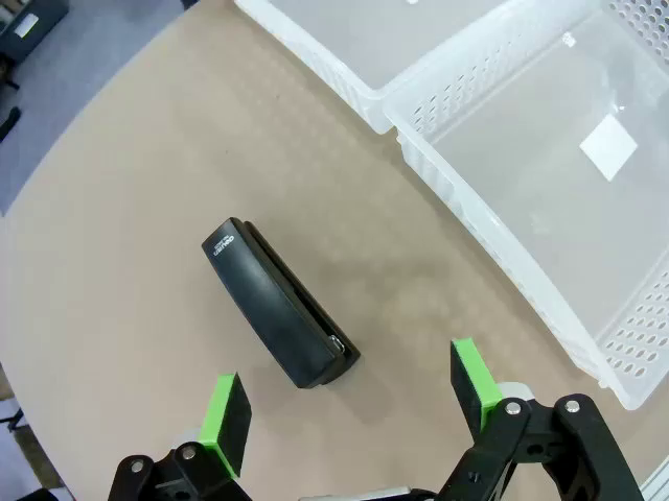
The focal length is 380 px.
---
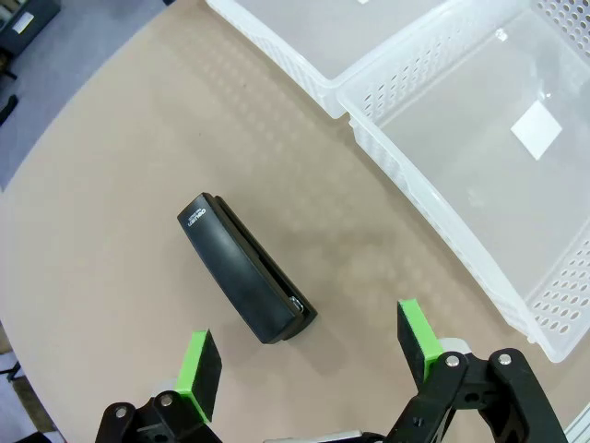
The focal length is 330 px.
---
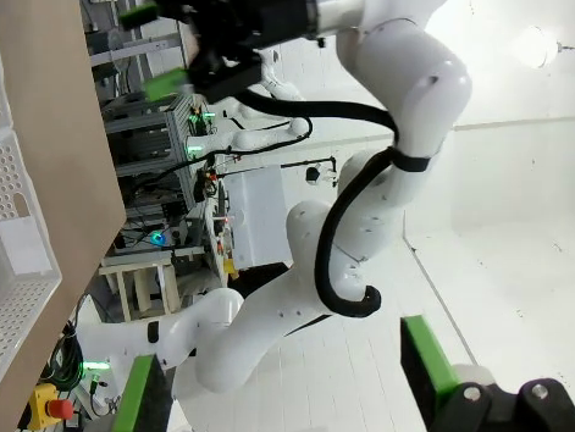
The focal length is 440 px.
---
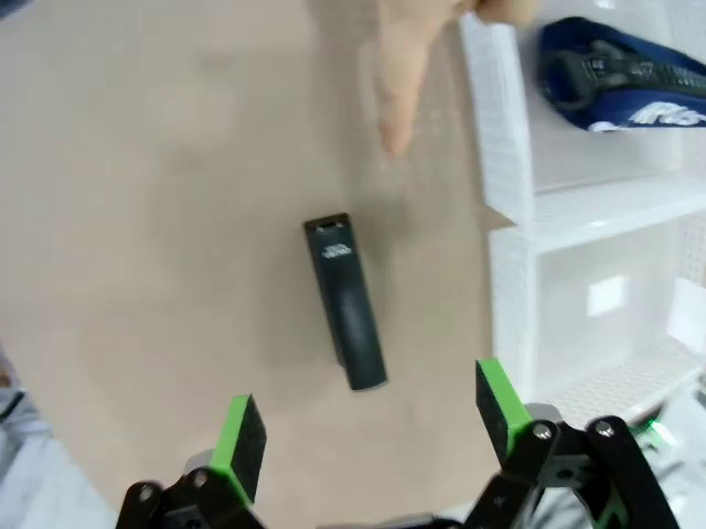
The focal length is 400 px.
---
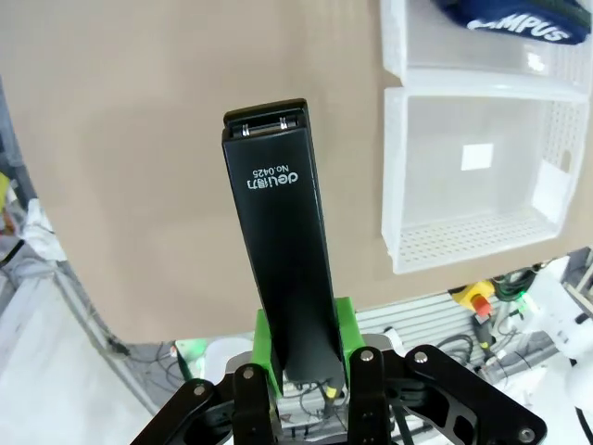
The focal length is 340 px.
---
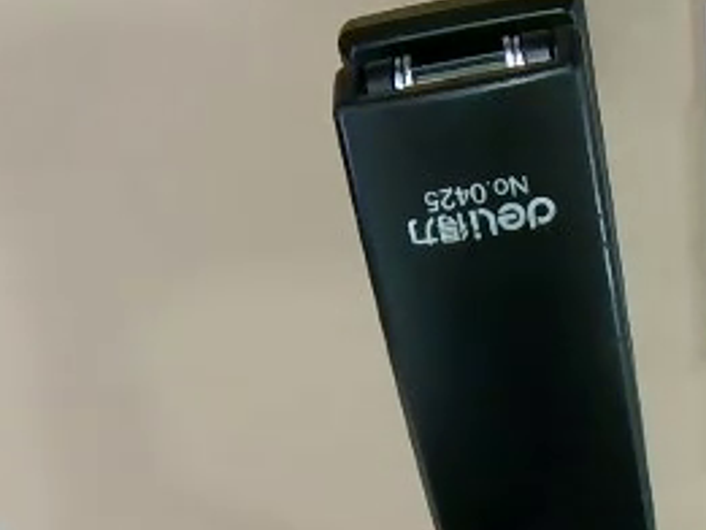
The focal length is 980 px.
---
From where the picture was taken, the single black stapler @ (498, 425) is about 0.110 metres away.
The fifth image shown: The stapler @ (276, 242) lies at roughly 0.111 metres from the camera.
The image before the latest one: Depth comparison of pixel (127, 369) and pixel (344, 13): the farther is pixel (127, 369).
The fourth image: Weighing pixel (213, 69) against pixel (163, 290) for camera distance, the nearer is pixel (213, 69).
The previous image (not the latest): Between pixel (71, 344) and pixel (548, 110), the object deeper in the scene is pixel (71, 344).
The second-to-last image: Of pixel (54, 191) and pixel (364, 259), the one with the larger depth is pixel (364, 259).
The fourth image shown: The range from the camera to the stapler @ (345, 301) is 0.253 metres.
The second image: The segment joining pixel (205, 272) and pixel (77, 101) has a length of 0.249 metres.
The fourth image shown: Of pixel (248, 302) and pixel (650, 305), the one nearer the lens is pixel (248, 302).
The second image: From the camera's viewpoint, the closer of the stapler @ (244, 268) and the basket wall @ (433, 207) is the basket wall.
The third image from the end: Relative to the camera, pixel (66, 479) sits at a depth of 1.130 metres.
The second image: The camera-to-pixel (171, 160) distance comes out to 0.272 metres.
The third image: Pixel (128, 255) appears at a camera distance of 2.766 metres.
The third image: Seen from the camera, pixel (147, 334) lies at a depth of 0.899 metres.
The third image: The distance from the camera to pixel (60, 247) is 0.682 metres.
